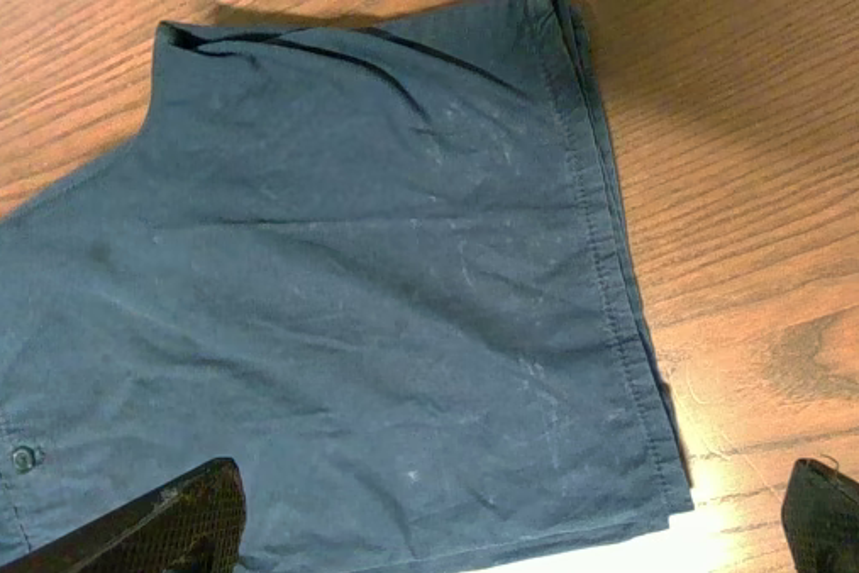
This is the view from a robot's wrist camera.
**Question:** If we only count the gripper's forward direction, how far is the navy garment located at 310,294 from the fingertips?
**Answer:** Something like 8.3 inches.

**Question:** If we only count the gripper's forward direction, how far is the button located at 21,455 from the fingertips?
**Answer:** Something like 8.5 inches.

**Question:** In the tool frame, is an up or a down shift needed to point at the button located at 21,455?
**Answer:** In gripper coordinates, the vertical direction toward the button located at 21,455 is down.

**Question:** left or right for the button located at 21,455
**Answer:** Going by the photo, left.

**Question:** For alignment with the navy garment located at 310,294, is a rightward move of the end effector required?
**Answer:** no

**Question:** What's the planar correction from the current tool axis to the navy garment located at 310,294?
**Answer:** The gripper should go 4.5 inches to the left and 2.1 inches down.

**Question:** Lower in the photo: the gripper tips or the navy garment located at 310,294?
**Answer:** In the photo, the gripper tips appear lower than the navy garment located at 310,294.

